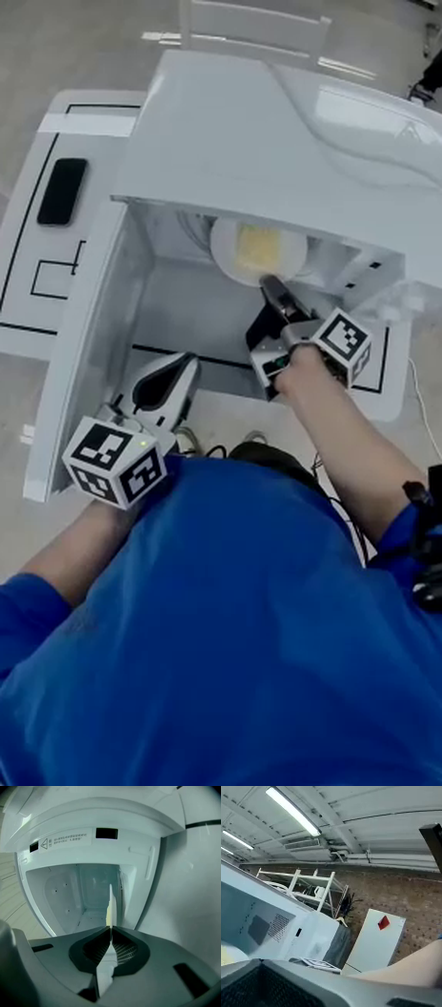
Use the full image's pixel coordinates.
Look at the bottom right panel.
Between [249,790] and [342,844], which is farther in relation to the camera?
[342,844]

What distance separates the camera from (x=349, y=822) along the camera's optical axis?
2.606m

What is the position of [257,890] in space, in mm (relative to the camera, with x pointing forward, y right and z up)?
(237, -130, 11)

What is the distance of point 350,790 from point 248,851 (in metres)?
3.481

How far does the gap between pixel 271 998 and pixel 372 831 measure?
300.9 cm

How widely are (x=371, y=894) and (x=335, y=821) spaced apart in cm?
145.1

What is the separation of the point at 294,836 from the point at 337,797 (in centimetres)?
164.8

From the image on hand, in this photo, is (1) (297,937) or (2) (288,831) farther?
(2) (288,831)

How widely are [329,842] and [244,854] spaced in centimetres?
265.8

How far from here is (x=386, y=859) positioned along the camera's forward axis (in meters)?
2.767

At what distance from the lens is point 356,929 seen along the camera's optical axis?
2.807 metres

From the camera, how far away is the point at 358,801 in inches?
83.74

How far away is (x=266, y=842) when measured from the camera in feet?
12.263

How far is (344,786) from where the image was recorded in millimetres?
1892

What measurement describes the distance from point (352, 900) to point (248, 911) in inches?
106.44

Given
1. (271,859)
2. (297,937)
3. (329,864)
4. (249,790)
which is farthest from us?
(271,859)

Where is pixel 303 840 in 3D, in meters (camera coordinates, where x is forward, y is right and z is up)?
(3.317, -0.586, 1.323)

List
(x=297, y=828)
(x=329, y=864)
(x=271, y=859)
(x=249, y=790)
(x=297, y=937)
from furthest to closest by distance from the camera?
(x=271, y=859) → (x=329, y=864) → (x=297, y=828) → (x=249, y=790) → (x=297, y=937)

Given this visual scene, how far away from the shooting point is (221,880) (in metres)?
0.179

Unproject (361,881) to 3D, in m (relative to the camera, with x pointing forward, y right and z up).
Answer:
(3.147, 0.606, 0.289)

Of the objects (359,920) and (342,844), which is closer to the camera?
(359,920)

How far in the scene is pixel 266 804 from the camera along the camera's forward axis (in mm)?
2482

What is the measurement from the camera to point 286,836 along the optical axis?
3437 mm
